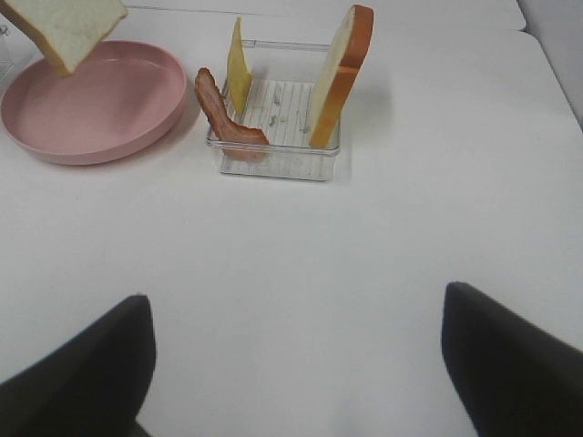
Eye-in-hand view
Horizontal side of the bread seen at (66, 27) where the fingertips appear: right
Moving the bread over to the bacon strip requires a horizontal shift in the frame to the right.
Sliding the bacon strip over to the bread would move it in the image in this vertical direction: up.
